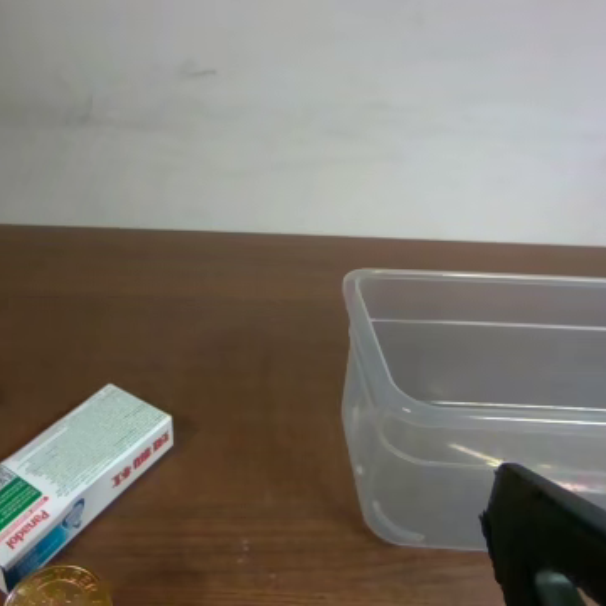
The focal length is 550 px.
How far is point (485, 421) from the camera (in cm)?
22.6
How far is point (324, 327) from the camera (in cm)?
46.5
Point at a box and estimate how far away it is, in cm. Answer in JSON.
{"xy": [63, 480], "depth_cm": 27.9}
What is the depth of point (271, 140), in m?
0.59
